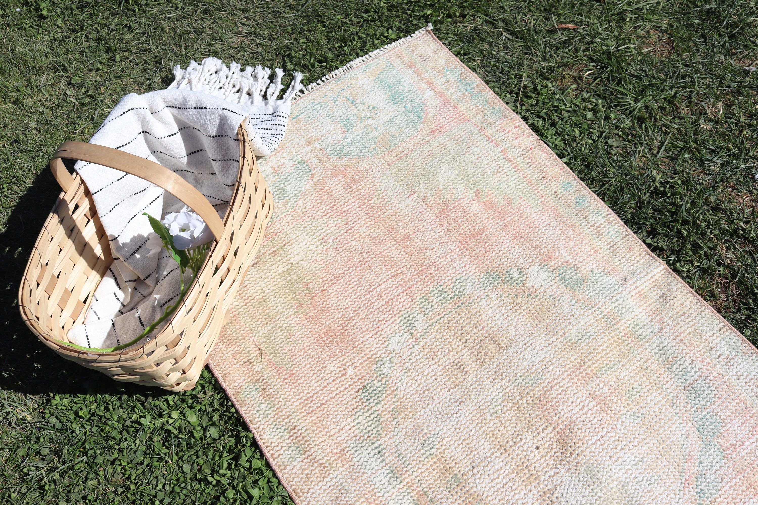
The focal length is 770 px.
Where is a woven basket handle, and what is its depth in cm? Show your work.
Pixel: (139, 172)
Edges: (57, 148), (223, 223)
Size in pixels = sqrt((223 - 57)^2 + (223 - 148)^2) = 182 px
True size: about 27.5 cm
Distance from the camera = focal length * true size / size in pixels = 770 * 27.5 / 182 = 116.3 cm
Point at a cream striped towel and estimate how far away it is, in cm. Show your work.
Pixel: (191, 156)
Edges: (79, 344), (234, 63)
Size in pixels = sqrt((234 - 79)^2 + (344 - 63)^2) = 321 px
True size: about 59.1 cm
Distance from the camera = focal length * true size / size in pixels = 770 * 59.1 / 321 = 141.8 cm
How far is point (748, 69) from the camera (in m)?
1.752
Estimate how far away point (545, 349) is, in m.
1.430
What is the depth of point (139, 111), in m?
1.386
